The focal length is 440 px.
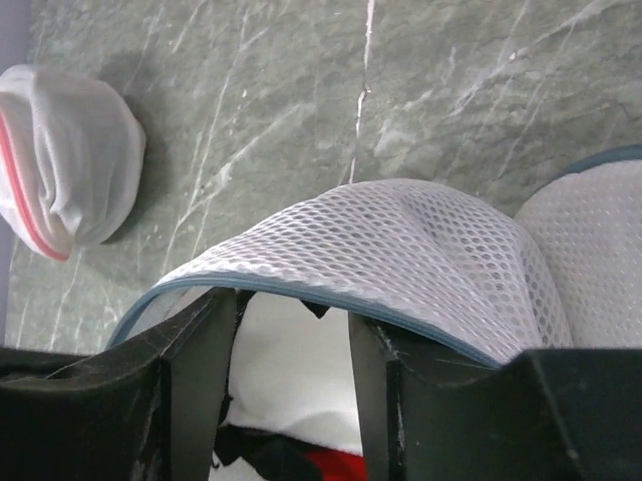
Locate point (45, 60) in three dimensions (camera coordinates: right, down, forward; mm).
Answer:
(-333, -218, 511)

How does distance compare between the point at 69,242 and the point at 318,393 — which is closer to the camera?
the point at 318,393

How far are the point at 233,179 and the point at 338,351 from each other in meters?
0.187

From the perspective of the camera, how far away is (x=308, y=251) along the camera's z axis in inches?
4.81

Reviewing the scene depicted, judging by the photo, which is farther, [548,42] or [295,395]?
[548,42]

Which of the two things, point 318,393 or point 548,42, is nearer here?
point 318,393

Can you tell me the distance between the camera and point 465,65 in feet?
0.751

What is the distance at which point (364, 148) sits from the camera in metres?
0.262

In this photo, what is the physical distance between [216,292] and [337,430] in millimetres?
96

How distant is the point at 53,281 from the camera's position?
48.5 centimetres

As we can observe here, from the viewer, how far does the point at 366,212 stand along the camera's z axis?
0.137m

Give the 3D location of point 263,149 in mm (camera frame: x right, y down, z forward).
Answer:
(-41, -65, 308)

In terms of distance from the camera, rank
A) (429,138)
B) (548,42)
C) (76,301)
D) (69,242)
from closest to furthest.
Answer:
(548,42)
(429,138)
(69,242)
(76,301)

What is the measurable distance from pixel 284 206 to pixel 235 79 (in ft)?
0.364

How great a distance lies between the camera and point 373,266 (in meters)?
0.118

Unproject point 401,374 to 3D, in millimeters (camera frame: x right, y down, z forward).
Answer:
(13, 22, 73)

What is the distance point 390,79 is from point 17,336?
1.831 feet

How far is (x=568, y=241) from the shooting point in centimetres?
19.1

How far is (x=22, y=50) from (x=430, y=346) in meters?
0.677

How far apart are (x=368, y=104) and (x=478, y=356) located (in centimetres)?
19.1

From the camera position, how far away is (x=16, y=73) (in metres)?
0.338

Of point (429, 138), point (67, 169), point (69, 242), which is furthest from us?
point (69, 242)

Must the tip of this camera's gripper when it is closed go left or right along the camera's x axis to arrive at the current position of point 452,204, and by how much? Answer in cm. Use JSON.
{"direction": "right", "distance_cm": 6.0}

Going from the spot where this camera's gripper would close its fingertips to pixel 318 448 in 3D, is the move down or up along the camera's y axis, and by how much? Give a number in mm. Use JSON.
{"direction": "down", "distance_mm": 74}

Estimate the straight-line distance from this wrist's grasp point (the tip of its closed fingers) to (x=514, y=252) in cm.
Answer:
8.4

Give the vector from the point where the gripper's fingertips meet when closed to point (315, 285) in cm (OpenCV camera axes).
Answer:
(0.8, -0.7, -3.8)

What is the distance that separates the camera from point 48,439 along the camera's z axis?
0.151 feet
